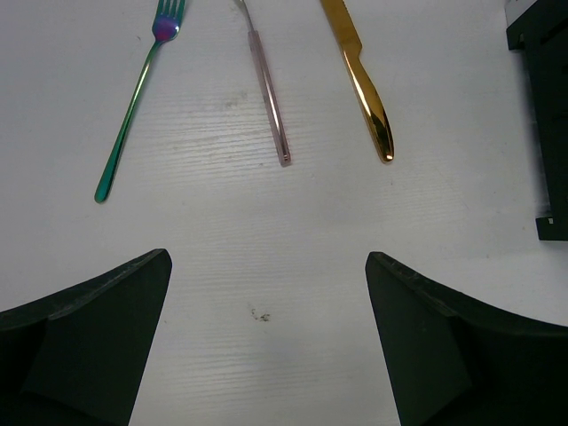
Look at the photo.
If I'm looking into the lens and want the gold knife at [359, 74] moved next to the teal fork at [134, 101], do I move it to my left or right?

right

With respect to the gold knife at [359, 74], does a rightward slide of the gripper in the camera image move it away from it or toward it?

toward it

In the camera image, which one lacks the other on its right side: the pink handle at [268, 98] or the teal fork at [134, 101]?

the pink handle

